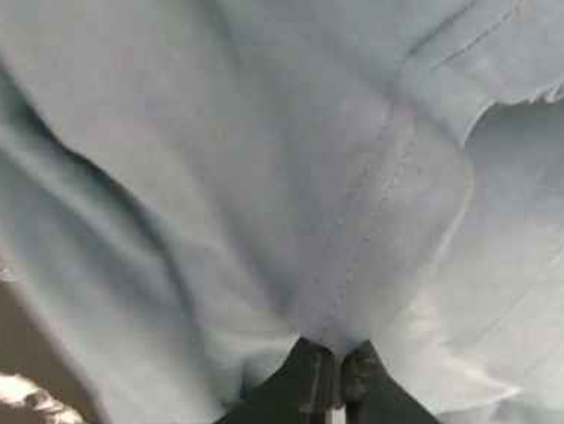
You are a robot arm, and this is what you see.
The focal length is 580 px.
Which sits further from the lens, the point at (427, 12) or the point at (234, 108)? Answer: The point at (234, 108)
Tell me how far into the scene the point at (452, 91) sits, measured from the camera. A rough figure will do. Don't use digits. Answer: Twelve centimetres
What depth does the camera see the point at (329, 3) at? A rough figure will do. Don't use digits. Answer: Twelve centimetres
Along the viewing direction, how far away is the point at (398, 172)? A rough figure will do. Don't use digits. Answer: Thirteen centimetres
Find the distance between the point at (427, 12) and the point at (329, 3). A rough figure will do. Don't use digits. Answer: Two centimetres
How far off is the point at (160, 9) from whoever took this picture? A rough figure will do. Don't use digits. Answer: Thirteen centimetres
Depth estimate for the point at (213, 160), please. A rough figure will do. Don't use digits. Answer: Fourteen centimetres
